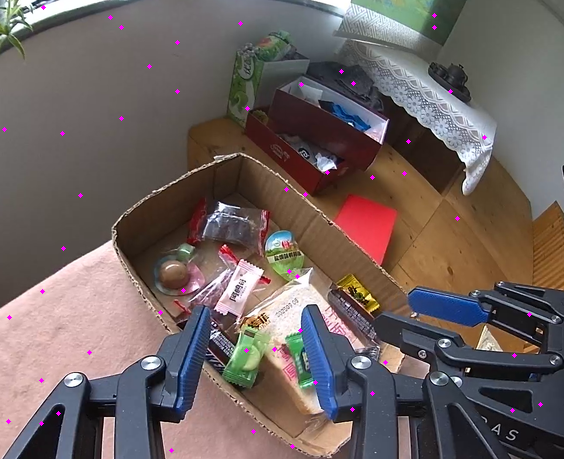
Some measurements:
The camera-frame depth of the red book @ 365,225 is 0.649 m.
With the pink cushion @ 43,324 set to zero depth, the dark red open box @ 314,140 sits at 0.527 m.
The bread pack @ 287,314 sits 0.211 m from the camera.
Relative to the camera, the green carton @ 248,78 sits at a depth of 0.675 m.
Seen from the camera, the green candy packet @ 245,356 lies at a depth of 0.183 m.
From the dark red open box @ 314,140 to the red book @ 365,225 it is 0.265 m.
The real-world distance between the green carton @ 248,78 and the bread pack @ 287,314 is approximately 0.689 m.
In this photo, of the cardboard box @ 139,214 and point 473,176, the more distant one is point 473,176.
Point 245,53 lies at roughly 0.598 m from the camera.
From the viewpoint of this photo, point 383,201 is 0.783 m away.
